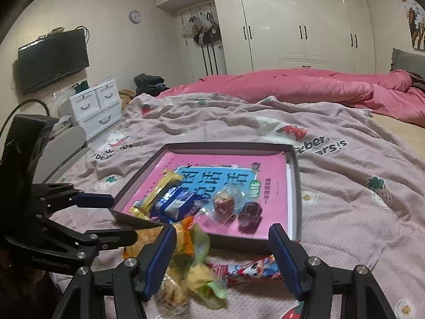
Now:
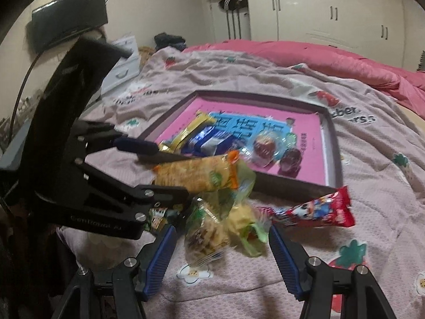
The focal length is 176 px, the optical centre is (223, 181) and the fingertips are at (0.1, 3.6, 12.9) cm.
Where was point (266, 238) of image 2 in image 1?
[224, 294]
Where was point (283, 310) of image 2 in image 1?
out of view
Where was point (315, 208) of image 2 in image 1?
[265, 267]
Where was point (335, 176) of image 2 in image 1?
[296, 224]
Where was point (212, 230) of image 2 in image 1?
[171, 292]
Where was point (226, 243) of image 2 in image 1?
[185, 301]
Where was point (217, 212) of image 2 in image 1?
[178, 274]
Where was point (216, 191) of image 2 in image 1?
[174, 256]
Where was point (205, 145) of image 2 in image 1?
[169, 208]
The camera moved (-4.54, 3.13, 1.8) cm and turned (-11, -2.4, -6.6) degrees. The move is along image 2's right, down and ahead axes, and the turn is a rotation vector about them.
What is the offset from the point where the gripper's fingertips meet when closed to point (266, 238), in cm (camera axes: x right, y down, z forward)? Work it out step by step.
Same point in image 1: (224, 294)
Lens distortion: too large to triangulate
Estimated depth: about 15.8 cm
Right of the camera: about 4.1 cm
Down from the camera: about 5.5 cm
Offset = (right, down, depth) - fingertips = (4.1, 5.5, 15.8) - (0.1, 3.6, 12.9) = (4.0, 1.9, 2.9) cm
Between the fingers? no
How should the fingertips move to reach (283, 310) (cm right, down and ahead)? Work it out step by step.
Same point in image 1: out of view, so can't triangulate
Estimated depth: about 11.1 cm
Right of the camera: about 5.0 cm
Down from the camera: about 10.8 cm
Offset = (right, down, depth) - fingertips = (5.0, 10.8, 11.1) - (0.1, 3.6, 12.9) = (4.9, 7.2, -1.8) cm
Between the fingers? no
